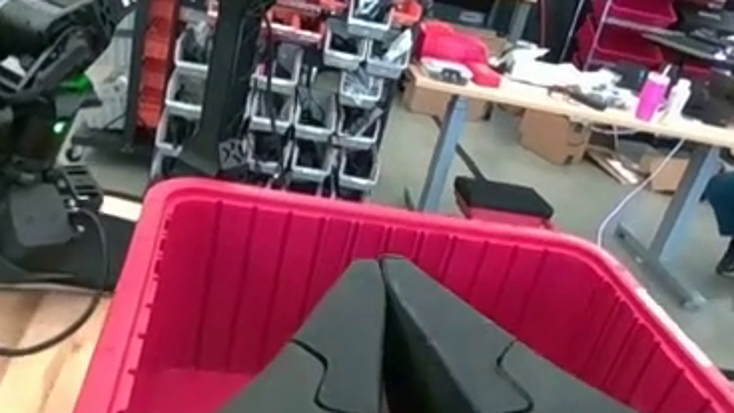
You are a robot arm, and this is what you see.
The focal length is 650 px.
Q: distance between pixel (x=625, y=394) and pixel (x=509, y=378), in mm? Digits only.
549
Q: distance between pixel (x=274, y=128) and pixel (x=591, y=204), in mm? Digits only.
1982
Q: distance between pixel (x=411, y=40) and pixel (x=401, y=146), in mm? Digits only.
1382
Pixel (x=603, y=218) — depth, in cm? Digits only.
339.4
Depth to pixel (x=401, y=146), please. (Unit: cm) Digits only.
359.6
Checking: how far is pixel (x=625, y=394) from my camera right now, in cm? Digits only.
56.0
